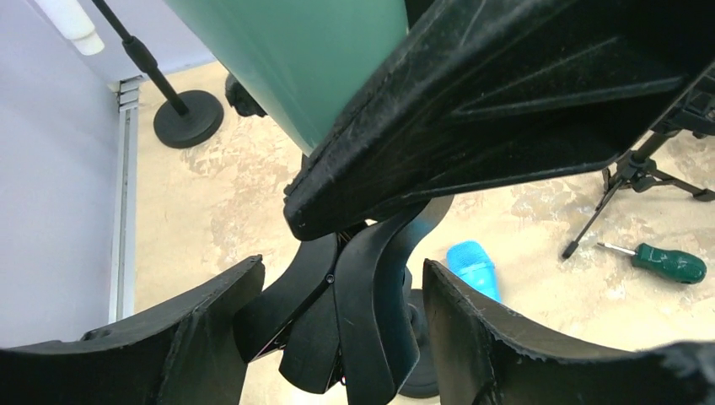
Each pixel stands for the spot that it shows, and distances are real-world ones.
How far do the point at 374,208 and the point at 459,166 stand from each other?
0.02 metres

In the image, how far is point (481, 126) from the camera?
0.243ft

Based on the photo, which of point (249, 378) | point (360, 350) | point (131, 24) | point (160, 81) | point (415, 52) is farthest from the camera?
point (131, 24)

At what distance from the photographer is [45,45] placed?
533mm

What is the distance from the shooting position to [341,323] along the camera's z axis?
100mm

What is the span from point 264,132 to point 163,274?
243 millimetres

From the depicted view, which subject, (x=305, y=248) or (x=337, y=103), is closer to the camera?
(x=337, y=103)

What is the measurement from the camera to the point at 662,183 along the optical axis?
415 millimetres

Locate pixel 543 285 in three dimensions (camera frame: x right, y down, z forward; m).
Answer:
(0.204, 0.090, 0.408)

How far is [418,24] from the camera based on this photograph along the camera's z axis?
0.06 m

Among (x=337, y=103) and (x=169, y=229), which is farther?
(x=169, y=229)

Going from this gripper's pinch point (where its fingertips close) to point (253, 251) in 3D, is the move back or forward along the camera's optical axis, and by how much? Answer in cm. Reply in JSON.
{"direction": "forward", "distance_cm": 31.4}

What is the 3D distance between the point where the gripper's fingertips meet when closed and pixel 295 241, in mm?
324

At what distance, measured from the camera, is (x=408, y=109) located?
63 mm

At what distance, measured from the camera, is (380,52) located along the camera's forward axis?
0.220ft

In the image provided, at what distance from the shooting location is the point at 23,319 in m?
0.38

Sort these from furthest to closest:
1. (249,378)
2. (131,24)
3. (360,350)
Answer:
(131,24), (249,378), (360,350)

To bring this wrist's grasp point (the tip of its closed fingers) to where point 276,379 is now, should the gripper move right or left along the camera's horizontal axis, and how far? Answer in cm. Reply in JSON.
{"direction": "left", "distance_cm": 8.5}

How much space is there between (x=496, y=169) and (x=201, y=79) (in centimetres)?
65.5

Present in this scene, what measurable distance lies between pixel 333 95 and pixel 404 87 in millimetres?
15

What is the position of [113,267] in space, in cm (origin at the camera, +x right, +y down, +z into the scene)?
(-34.3, 8.5, 49.2)

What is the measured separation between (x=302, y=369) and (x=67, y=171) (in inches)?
22.19

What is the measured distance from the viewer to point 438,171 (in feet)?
0.28

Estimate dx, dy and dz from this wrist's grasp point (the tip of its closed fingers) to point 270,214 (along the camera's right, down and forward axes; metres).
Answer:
(-0.116, -0.012, 0.337)

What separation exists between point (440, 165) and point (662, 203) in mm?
499

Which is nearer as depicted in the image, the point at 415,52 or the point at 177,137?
the point at 415,52

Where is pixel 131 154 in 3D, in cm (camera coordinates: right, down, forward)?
(-37.1, -8.1, 57.4)
